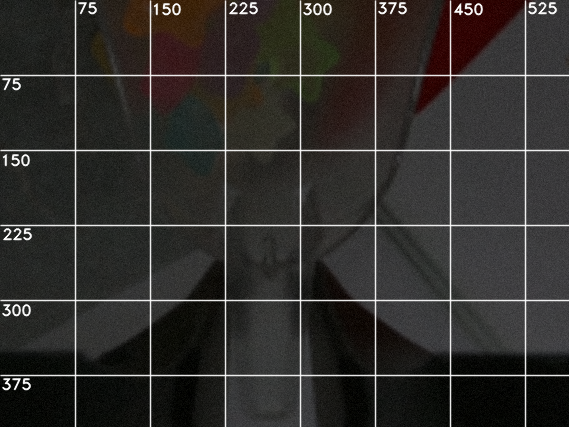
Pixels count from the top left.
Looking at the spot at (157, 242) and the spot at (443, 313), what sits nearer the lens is the spot at (157, 242).
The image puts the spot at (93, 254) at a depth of 381 mm.
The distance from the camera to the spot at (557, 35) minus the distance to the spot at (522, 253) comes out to -157 mm.
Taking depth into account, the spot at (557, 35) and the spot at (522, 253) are 312 mm apart.
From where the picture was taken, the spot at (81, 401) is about 37 mm away.
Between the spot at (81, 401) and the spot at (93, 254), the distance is 375 mm.
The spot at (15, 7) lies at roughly 149 mm from the camera.
